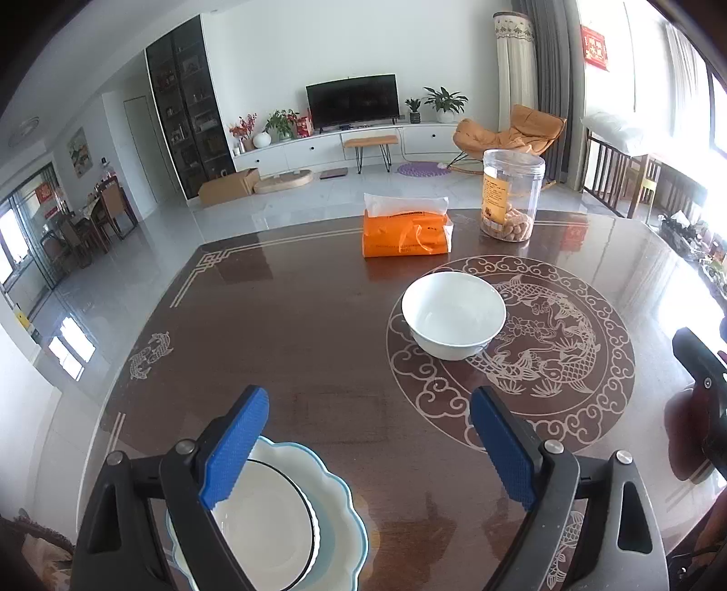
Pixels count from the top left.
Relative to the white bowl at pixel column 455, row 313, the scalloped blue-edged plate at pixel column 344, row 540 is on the left in the image.
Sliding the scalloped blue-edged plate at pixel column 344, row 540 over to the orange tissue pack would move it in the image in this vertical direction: up.
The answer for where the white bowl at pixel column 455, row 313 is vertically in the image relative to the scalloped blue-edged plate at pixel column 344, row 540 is up.
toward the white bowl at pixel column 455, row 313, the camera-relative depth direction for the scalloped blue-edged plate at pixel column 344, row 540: farther
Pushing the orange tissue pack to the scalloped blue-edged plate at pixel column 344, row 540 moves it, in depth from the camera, closer
